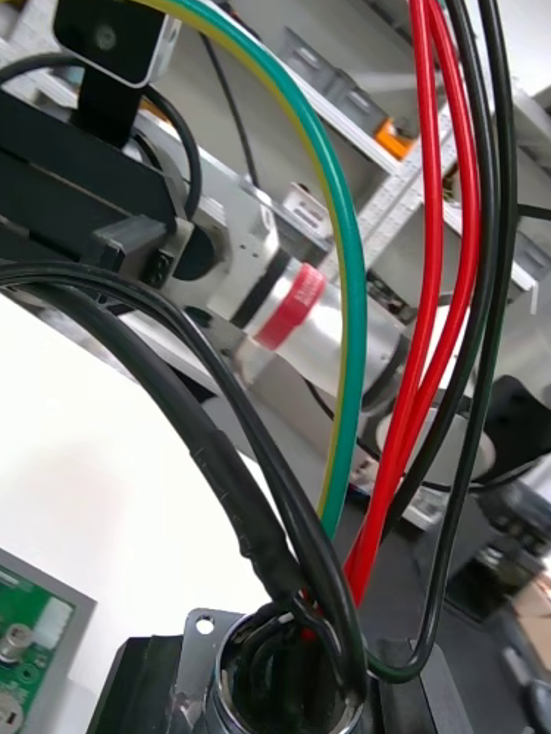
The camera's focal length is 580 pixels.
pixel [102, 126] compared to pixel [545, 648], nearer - Pixel [102, 126].
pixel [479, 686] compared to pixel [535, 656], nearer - Pixel [479, 686].
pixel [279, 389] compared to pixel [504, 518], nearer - Pixel [279, 389].
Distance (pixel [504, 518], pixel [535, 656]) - 0.84 meters.
